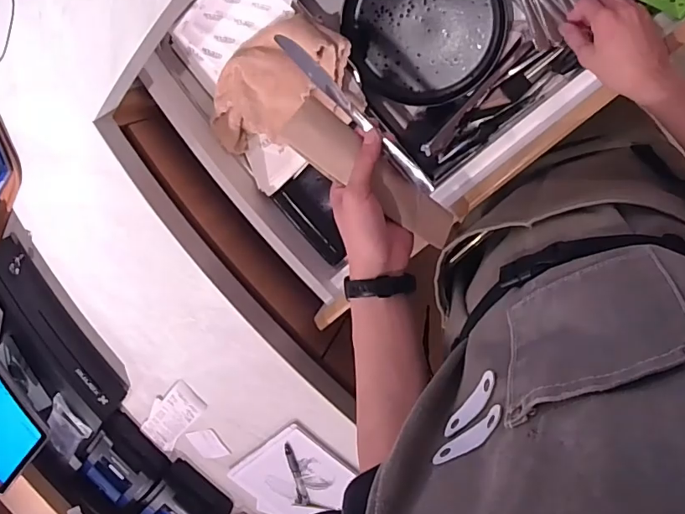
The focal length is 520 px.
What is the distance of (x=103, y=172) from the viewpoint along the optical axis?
25.45 inches

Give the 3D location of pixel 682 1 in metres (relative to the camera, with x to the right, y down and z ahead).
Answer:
(0.368, -0.293, 0.437)

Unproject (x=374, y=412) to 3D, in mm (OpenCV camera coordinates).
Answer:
(23, 144, 470)

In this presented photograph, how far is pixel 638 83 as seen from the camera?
0.414m

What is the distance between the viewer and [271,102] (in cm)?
70.9

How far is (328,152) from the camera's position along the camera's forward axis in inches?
19.66

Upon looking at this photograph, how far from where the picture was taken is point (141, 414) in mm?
818

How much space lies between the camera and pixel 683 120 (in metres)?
0.378

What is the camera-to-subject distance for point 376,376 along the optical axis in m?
0.475

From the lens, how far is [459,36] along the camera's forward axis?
602 mm

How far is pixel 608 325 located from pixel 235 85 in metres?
0.593

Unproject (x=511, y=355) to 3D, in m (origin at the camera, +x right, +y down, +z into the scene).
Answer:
(0.106, 0.066, 0.318)

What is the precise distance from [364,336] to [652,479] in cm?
32.8

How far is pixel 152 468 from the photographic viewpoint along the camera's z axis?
0.816m
